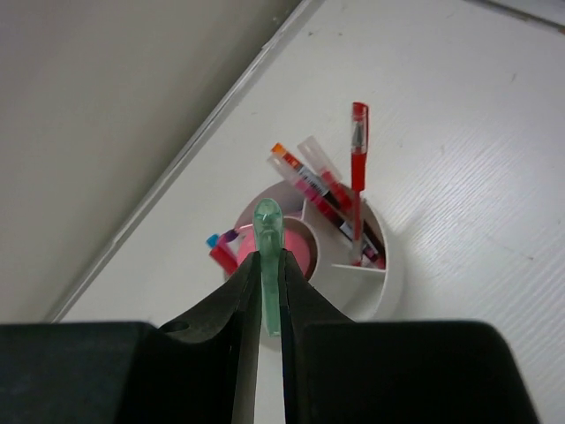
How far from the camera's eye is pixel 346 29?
1.440 feet

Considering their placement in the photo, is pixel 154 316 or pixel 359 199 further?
pixel 154 316

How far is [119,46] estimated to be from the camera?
1.308 feet

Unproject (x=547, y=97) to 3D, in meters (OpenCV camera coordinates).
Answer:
(0.237, -0.105, 0.310)

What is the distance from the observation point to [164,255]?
1.599ft

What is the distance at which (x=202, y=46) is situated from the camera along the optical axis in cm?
46.2

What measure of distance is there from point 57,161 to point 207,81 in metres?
0.224

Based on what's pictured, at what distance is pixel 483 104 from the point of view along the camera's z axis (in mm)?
335

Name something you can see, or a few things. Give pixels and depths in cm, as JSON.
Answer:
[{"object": "white tub", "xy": [387, 287], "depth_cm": 25.1}]

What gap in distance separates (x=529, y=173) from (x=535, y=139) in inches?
1.29

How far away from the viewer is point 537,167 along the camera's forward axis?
30.0cm

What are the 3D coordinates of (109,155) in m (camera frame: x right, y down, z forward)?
(-0.241, -0.082, 0.478)

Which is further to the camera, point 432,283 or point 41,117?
point 41,117

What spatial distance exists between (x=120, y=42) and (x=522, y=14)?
0.428m

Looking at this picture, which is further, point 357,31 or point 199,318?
point 357,31

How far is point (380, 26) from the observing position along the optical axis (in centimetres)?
41.6

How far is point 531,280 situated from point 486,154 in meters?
0.118

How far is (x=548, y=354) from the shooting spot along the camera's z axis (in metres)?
0.264
